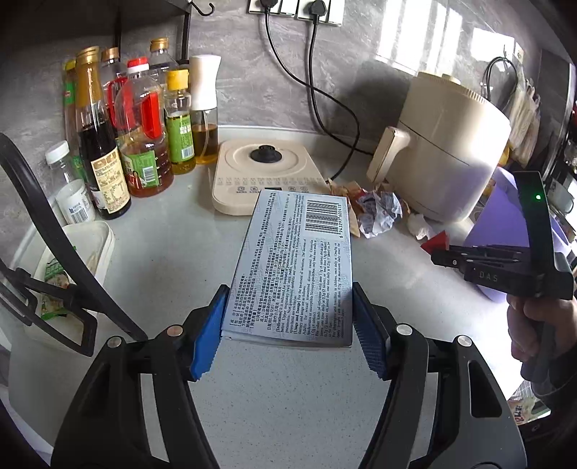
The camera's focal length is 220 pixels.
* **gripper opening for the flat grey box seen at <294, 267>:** 6.2 cm
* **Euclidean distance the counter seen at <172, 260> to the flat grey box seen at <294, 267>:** 17.6 cm
